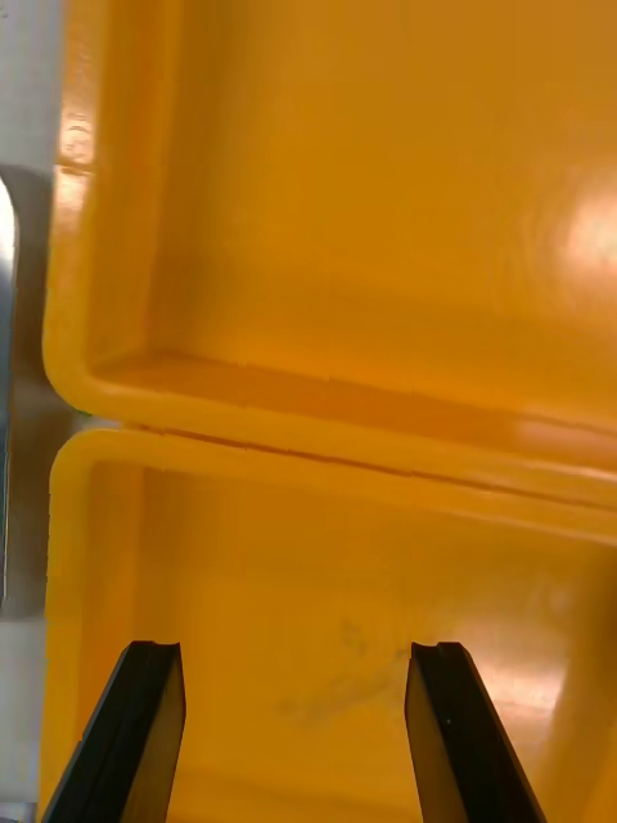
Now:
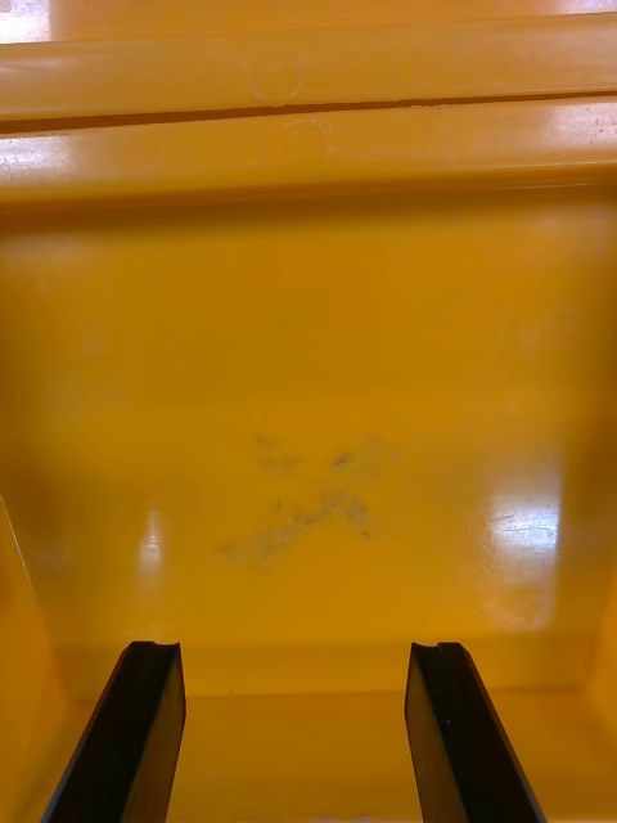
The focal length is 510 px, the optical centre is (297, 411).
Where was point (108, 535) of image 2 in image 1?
[203, 671]
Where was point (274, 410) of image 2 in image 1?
[362, 606]
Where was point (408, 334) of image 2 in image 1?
[472, 575]
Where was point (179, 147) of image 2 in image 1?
[388, 483]
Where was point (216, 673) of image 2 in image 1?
[248, 807]
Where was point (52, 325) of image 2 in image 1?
[220, 514]
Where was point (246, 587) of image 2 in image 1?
[298, 736]
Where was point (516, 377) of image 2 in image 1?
[543, 619]
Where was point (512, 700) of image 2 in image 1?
out of view
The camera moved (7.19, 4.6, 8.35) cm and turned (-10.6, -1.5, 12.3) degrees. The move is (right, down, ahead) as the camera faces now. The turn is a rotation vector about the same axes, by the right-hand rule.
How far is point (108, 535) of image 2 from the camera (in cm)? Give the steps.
Match in image 1: (203, 671)
Lens distortion: small
Corrected for the turn = (203, 671) rotated by (10.6, 1.5, -12.3) degrees = (267, 572)
Shift in x = 267 - 108 = 159 px
Pixels from centre = 267 - 297 = -30 px
Depth = (focal length · move right - pixels from centre · move ahead) / shift = (510 · 7.19 - (-30) · 8.35) / 159 = (3666.9 - (-250.5)) / 159 = 3917.4 / 159 = 24.6 cm
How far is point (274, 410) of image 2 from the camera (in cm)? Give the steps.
Match in image 1: (362, 606)
Lens distortion: small
Corrected for the turn = (362, 606) rotated by (10.6, 1.5, -12.3) degrees = (401, 487)
Shift in x = 401 - 274 = 127 px
Pixels from centre = 401 - 297 = 104 px
Depth = (focal length · move right - pixels from centre · move ahead) / shift = (510 · 7.19 - 104 · 8.35) / 127 = (3666.9 - 868.4) / 127 = 2798.5 / 127 = 22.0 cm
